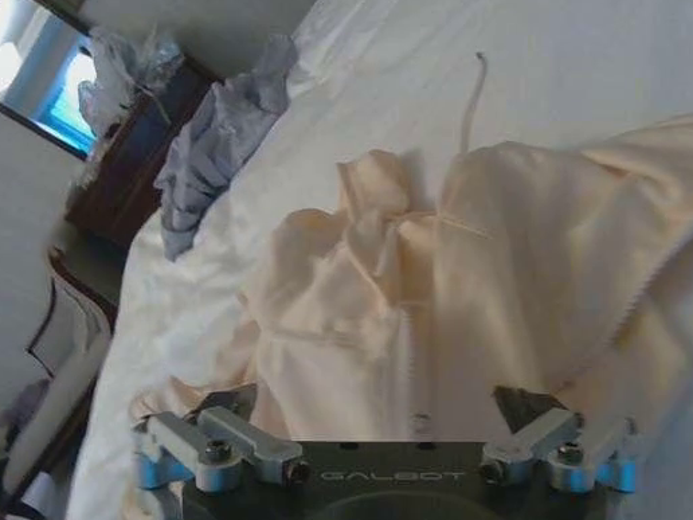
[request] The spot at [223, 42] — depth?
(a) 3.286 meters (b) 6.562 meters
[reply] a
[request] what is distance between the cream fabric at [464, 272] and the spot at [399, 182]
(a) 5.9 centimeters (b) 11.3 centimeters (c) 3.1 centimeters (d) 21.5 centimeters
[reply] d
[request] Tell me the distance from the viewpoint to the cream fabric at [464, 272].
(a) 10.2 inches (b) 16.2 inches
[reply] a
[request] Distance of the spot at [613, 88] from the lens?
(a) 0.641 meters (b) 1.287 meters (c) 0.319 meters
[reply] c
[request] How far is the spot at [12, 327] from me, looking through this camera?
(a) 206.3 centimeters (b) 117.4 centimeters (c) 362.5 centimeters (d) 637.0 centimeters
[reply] c
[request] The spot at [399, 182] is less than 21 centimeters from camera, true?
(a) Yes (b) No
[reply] b
